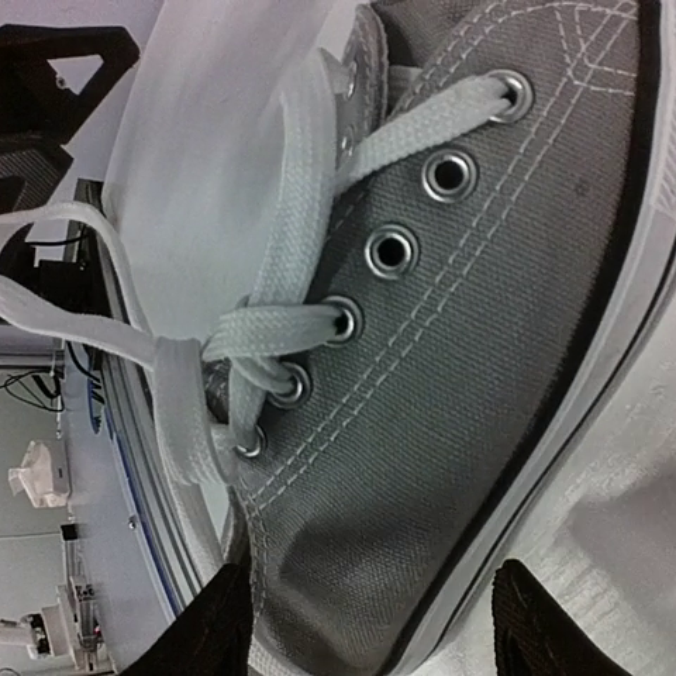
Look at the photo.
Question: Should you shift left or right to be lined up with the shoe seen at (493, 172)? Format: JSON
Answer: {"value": "right"}

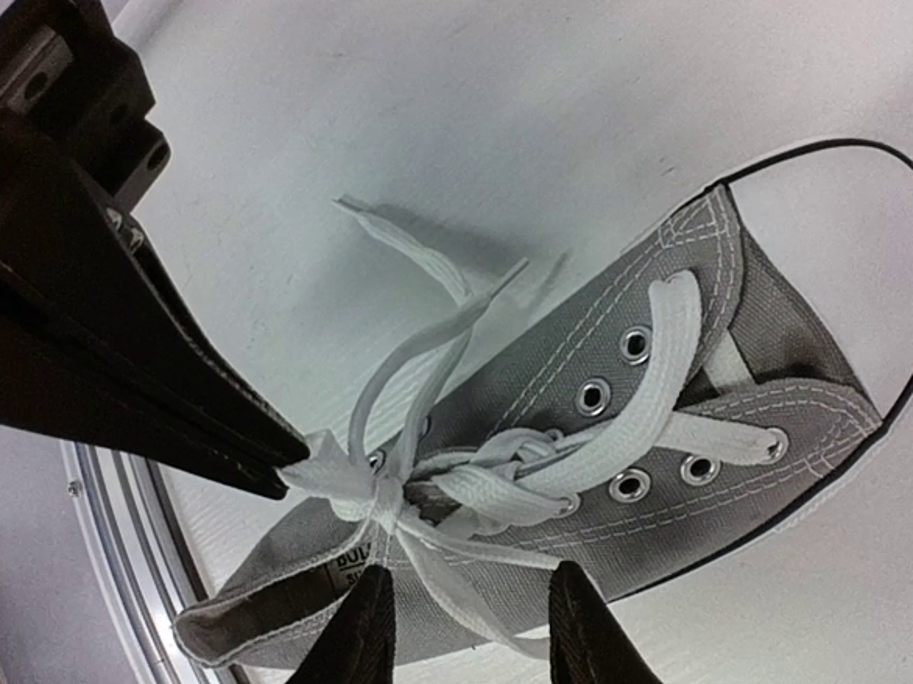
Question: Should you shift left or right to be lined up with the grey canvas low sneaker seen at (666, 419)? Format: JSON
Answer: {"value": "right"}

